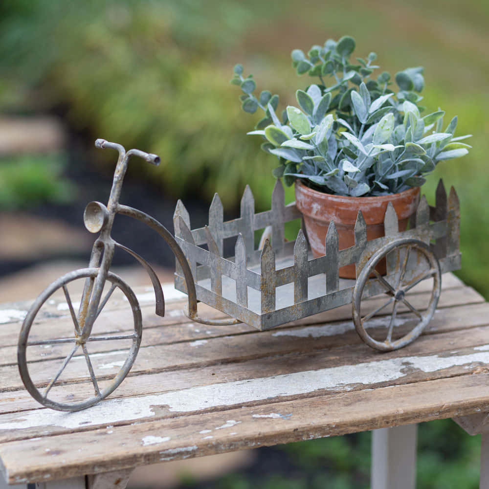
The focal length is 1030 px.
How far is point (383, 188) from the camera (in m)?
0.983
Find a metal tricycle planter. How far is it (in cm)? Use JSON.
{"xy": [240, 283], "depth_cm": 90.9}
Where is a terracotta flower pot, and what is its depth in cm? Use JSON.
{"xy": [347, 217], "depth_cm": 96.3}
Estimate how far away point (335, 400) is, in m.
0.892
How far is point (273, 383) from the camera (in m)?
0.921
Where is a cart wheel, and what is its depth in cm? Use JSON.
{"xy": [73, 356], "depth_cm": 97.2}
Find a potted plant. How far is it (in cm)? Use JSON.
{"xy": [352, 141], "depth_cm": 91.2}
